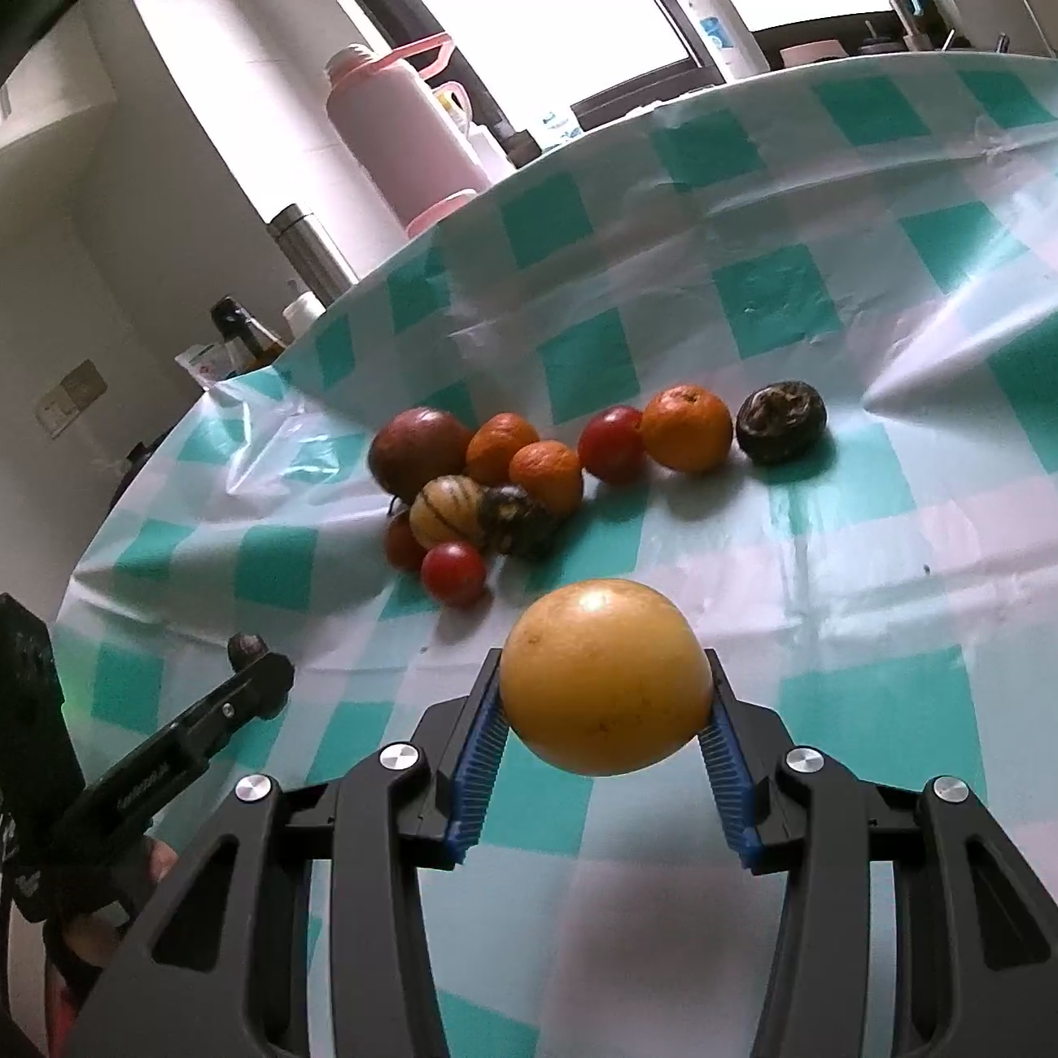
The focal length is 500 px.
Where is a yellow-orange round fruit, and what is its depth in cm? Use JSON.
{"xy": [605, 674], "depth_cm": 9.1}
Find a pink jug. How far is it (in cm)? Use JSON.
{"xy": [424, 167], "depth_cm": 43.2}
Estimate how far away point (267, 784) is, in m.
0.063
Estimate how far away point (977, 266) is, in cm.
16.0
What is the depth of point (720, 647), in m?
0.156
